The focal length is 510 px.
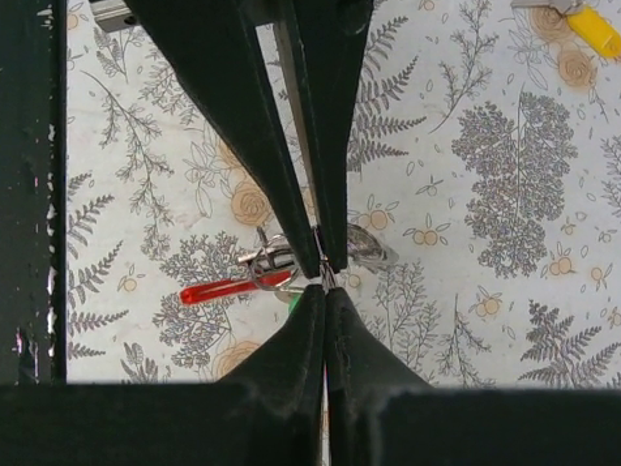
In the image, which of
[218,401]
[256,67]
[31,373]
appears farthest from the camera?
[31,373]

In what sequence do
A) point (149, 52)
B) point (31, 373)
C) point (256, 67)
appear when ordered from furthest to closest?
point (149, 52) → point (31, 373) → point (256, 67)

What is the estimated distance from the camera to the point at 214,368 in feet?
1.03

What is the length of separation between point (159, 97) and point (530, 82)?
25.1cm

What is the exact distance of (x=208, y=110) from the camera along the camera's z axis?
0.11m

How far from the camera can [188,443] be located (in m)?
0.03

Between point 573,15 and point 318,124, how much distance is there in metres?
0.33

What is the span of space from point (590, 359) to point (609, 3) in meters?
0.26

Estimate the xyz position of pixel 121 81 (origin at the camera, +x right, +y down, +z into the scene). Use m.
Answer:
(-0.120, -0.096, 0.328)

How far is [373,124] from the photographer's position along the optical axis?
33.8cm

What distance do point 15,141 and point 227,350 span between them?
0.602ft

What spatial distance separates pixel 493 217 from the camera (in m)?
0.34

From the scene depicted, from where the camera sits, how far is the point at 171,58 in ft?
0.32

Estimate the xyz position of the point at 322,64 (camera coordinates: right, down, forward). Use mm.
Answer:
(3, -36, 108)

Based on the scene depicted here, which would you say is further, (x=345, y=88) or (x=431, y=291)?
(x=431, y=291)

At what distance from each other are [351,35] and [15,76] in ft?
0.97

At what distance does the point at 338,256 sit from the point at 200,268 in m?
0.19

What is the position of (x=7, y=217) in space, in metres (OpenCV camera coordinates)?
(-0.184, -0.010, 0.314)

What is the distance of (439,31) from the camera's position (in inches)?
13.71

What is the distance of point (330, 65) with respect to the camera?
109 mm

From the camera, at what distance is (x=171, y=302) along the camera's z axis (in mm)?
316

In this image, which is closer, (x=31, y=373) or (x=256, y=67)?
(x=256, y=67)

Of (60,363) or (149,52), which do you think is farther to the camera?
(149,52)
